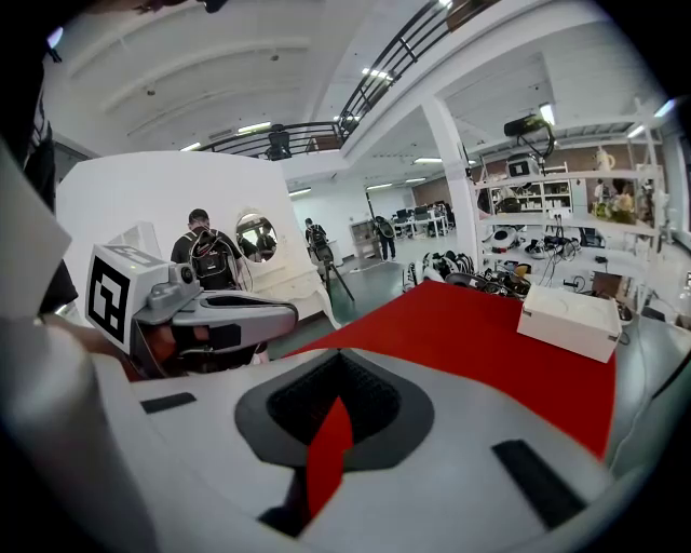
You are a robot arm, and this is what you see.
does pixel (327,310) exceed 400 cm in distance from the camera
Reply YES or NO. NO
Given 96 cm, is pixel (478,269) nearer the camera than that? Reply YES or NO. NO
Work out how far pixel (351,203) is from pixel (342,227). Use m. That's roughly 0.826 m.
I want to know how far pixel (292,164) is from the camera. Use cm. Pixel (292,164) sits about 308.9 cm away.
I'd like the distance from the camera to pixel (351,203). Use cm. It's roughly 489.8 cm from the lens.
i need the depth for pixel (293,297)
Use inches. 61.3 in.
